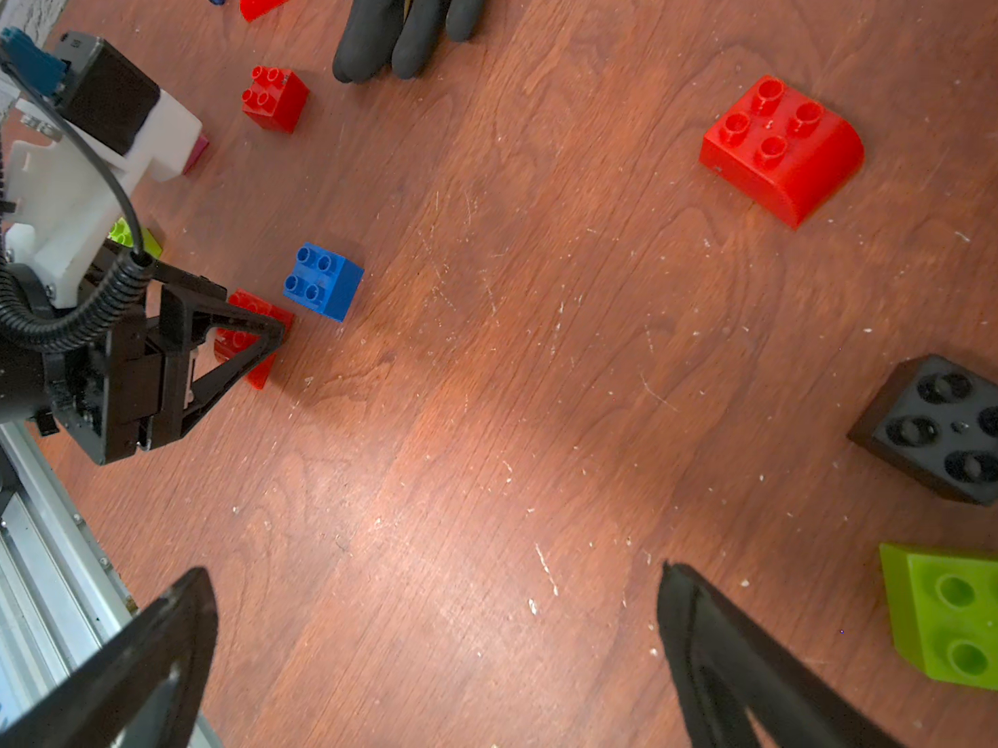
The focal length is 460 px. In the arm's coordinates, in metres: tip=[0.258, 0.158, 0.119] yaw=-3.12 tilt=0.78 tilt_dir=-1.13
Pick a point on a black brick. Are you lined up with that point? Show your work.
Black brick: pixel (954, 427)
Spot straight below the gripper: (541, 519)
Error right in the image: about 0.131 m
Error up in the image: about 0.034 m
Image right, in the arm's axes = (cos(yaw), sin(yaw)) = (cos(-3.12), sin(-3.12)) = (-1.000, -0.022)
Image up, in the arm's axes = (-sin(yaw), cos(yaw)) = (0.022, -1.000)
Move = error right * image right + error up * image up = 0.131 * (-1.000, -0.022) + 0.034 * (0.022, -1.000) = (-0.130, -0.037) m
Target = tip + move = (0.258, 0.158) + (-0.130, -0.037) = (0.128, 0.121) m
Length of the move = sqrt((-0.130)^2 + (-0.037)^2) = 0.135 m
Lined up (within 0.02 m)? 0.135 >= 0.02, so no
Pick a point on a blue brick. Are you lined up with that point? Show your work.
Blue brick: pixel (323, 280)
Spot straight below the gripper: (541, 519)
Error right in the image: about -0.110 m
Error up in the image: about 0.109 m
Image right, in the arm's axes = (cos(yaw), sin(yaw)) = (cos(-3.12), sin(-3.12)) = (-1.000, -0.022)
Image up, in the arm's axes = (-sin(yaw), cos(yaw)) = (0.022, -1.000)
Move = error right * image right + error up * image up = -0.110 * (-1.000, -0.022) + 0.109 * (0.022, -1.000) = (0.112, -0.107) m
Target = tip + move = (0.258, 0.158) + (0.112, -0.107) = (0.370, 0.051) m
Length of the move = sqrt(0.112^2 + (-0.107)^2) = 0.155 m
Lined up (within 0.02 m)? 0.155 >= 0.02, so no
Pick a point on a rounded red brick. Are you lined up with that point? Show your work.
Rounded red brick: pixel (781, 144)
Spot straight below the gripper: (541, 519)
Error right in the image: about 0.100 m
Error up in the image: about 0.133 m
Image right, in the arm's axes = (cos(yaw), sin(yaw)) = (cos(-3.12), sin(-3.12)) = (-1.000, -0.022)
Image up, in the arm's axes = (-sin(yaw), cos(yaw)) = (0.022, -1.000)
Move = error right * image right + error up * image up = 0.100 * (-1.000, -0.022) + 0.133 * (0.022, -1.000) = (-0.097, -0.135) m
Target = tip + move = (0.258, 0.158) + (-0.097, -0.135) = (0.161, 0.023) m
Length of the move = sqrt((-0.097)^2 + (-0.135)^2) = 0.166 m
Lined up (within 0.02 m)? 0.166 >= 0.02, so no
